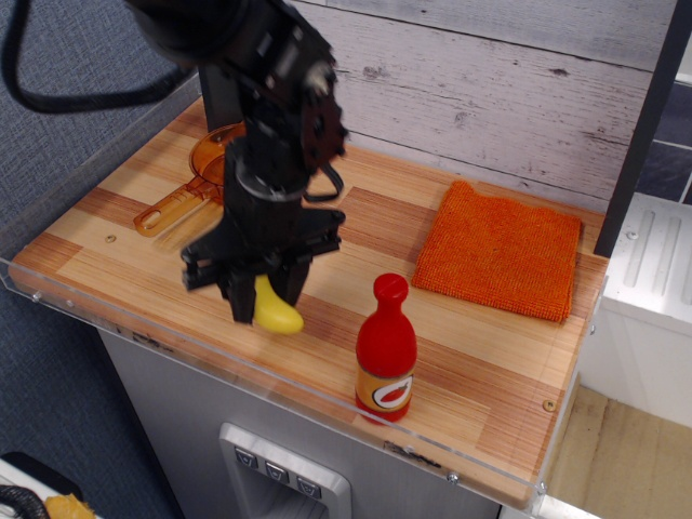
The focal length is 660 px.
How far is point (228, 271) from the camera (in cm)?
37.9
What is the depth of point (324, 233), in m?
0.418
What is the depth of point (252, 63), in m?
0.264
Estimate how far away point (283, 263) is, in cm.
40.5
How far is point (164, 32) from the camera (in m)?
0.231
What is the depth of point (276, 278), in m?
0.430
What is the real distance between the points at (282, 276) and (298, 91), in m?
0.153
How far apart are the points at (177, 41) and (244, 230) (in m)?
0.158
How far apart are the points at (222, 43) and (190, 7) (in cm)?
2.4
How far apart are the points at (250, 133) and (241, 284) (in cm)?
9.6
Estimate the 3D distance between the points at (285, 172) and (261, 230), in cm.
4.5
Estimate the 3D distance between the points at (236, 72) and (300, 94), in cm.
4.1
